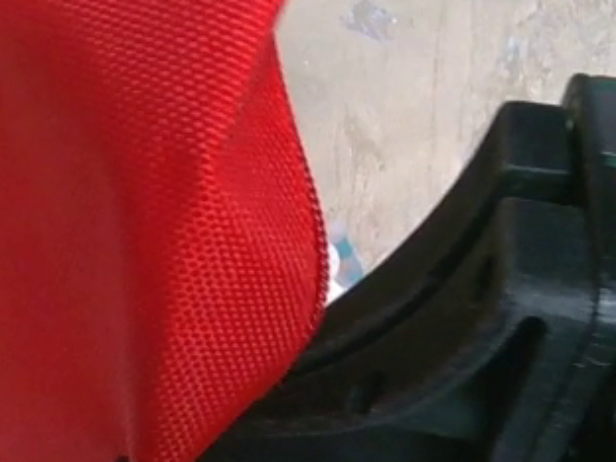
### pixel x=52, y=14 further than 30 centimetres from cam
Nope

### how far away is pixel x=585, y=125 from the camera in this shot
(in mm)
Approximately 147 millimetres

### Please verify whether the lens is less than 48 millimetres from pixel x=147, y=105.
Nope

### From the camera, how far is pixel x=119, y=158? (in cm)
Approximately 11.1 centimetres

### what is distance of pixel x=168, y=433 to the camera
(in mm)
Approximately 118 millimetres

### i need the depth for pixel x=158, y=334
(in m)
Approximately 0.115 metres

